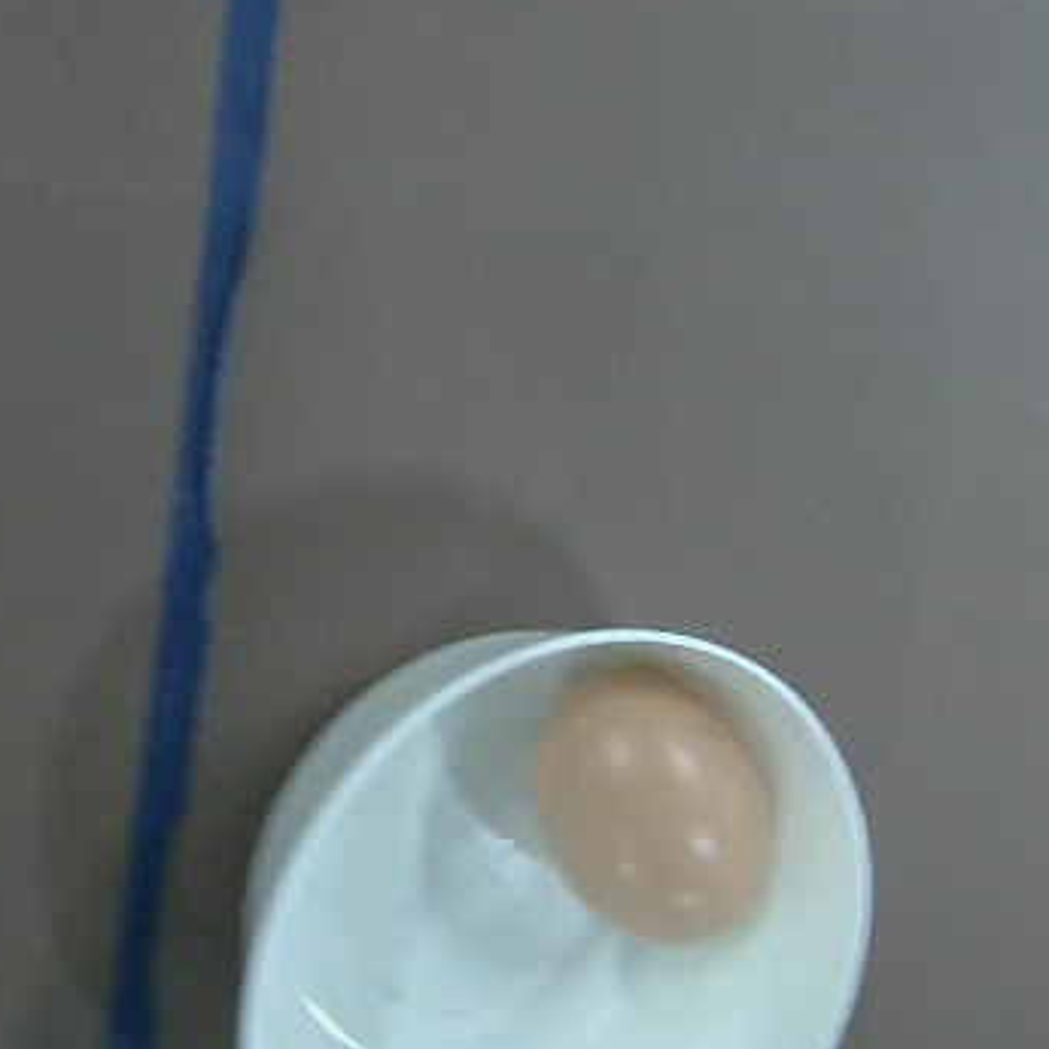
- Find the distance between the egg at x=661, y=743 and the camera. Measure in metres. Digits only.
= 0.283
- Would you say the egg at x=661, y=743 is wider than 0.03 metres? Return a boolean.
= true
